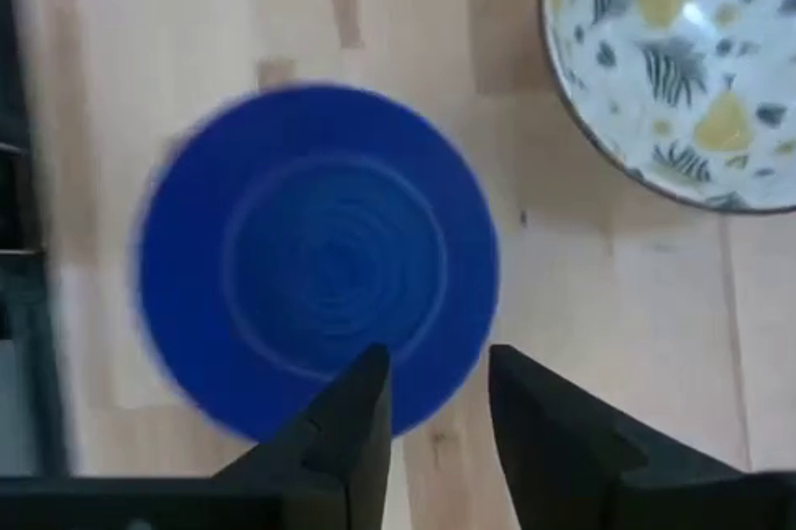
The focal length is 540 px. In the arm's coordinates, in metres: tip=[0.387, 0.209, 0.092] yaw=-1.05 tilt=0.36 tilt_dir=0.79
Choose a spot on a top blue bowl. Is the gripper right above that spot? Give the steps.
Top blue bowl: pixel (319, 242)
Spot straight below the gripper: (441, 316)
Gap right in the image: about -0.049 m
Gap up in the image: about 0.028 m
Image right, in the arm's axes = (cos(yaw), sin(yaw)) = (cos(-1.05), sin(-1.05)) = (0.498, -0.867)
Image up, in the arm's axes = (-sin(yaw), cos(yaw)) = (0.867, 0.498)
Move = gap right * image right + gap up * image up = -0.049 * (0.498, -0.867) + 0.028 * (0.867, 0.498) = (0.000, 0.056) m
Target = tip + move = (0.387, 0.209) + (0.000, 0.056) = (0.387, 0.265) m
Distance to move = sqrt(0.000^2 + 0.056^2) = 0.056 m
Lined up (within 0.02 m)? 0.056 >= 0.02, so no
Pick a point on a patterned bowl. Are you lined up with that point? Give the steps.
Patterned bowl: pixel (736, 73)
Spot straight below the gripper: (441, 316)
Gap right in the image: about 0.106 m
Gap up in the image: about 0.090 m
Image right, in the arm's axes = (cos(yaw), sin(yaw)) = (cos(-1.05), sin(-1.05)) = (0.498, -0.867)
Image up, in the arm's axes = (-sin(yaw), cos(yaw)) = (0.867, 0.498)
Move = gap right * image right + gap up * image up = 0.106 * (0.498, -0.867) + 0.090 * (0.867, 0.498) = (0.131, -0.047) m
Target = tip + move = (0.387, 0.209) + (0.131, -0.047) = (0.518, 0.162) m
Distance to move = sqrt(0.131^2 + (-0.047)^2) = 0.139 m
Lined up (within 0.02 m)? 0.139 >= 0.02, so no
